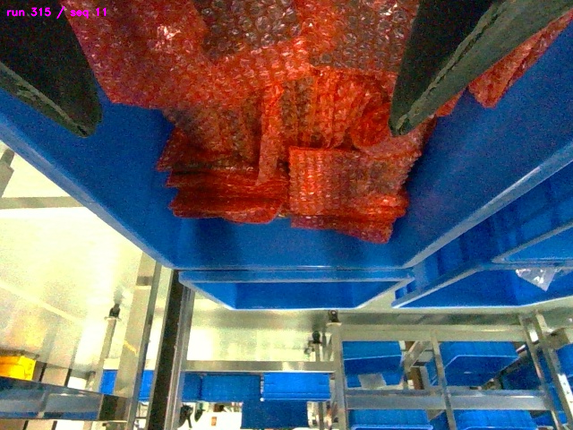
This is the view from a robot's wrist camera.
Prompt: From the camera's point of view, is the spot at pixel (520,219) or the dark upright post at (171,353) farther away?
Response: The dark upright post at (171,353) is the more distant one.

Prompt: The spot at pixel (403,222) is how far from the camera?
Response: Looks like 469 mm.

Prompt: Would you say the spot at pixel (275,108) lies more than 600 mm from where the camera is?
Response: Nope

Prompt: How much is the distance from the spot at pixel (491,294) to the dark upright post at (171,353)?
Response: About 799 mm apart.

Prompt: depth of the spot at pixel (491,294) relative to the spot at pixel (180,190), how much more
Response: Around 485 mm, I think.

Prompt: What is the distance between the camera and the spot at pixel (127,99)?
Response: About 274 mm.

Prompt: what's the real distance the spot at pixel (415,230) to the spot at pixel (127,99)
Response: roughly 340 mm

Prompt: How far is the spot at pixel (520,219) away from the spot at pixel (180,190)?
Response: It's about 413 mm.

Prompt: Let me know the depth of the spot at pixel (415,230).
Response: That's 433 mm.

